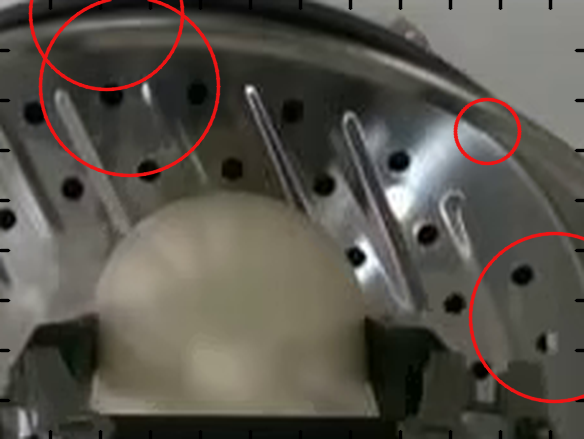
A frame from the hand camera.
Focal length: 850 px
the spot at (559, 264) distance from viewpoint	27 cm.
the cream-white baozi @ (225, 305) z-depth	23 cm.
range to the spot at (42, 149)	24 cm.
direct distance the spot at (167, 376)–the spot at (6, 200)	7 cm.
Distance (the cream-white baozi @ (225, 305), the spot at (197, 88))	6 cm.
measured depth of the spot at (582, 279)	27 cm.
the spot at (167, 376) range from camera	23 cm.
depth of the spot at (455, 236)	26 cm.
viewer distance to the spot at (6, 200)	24 cm.
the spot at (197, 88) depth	24 cm.
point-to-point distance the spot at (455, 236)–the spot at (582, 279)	4 cm.
